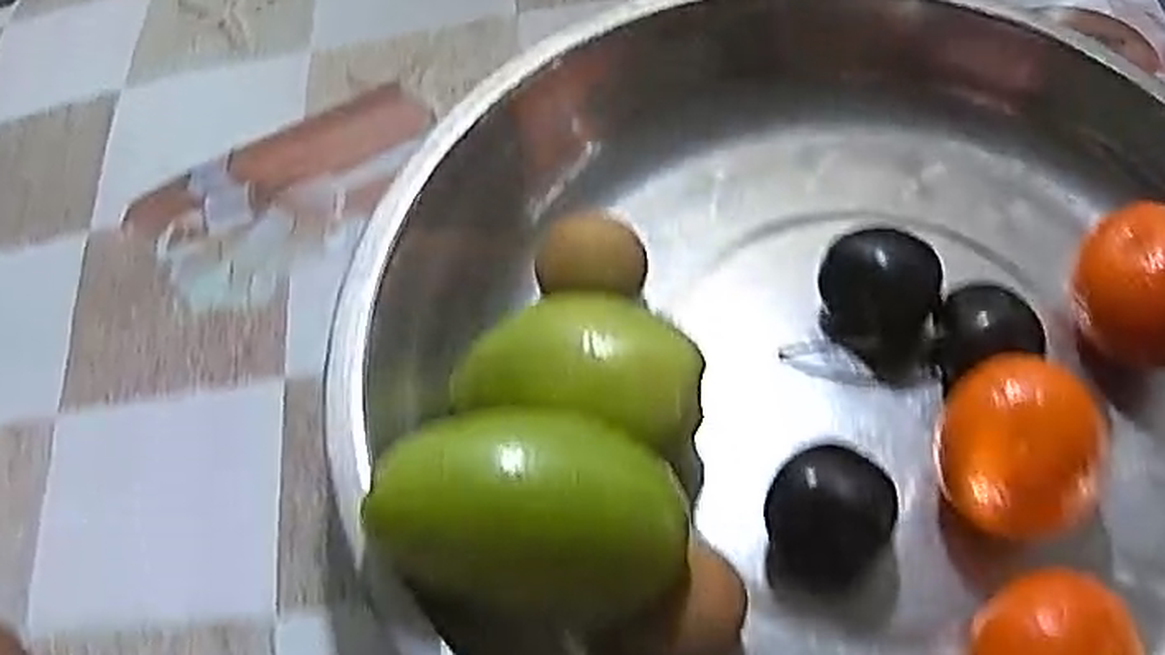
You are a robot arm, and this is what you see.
From where this photo was taken, how far away is the steel bowl (centimeters)? A rough figure will do. Answer in JSON.
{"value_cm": 26}

teleop here, will the dark fruit @ 830,509 fit between the pads at 3.9 cm open? Answer in JSON.
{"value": true}

Compute the depth of the dark fruit @ 830,509 in camera coordinates. I need it in centimeters. A rough figure will do. Answer in JSON.
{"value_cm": 19}

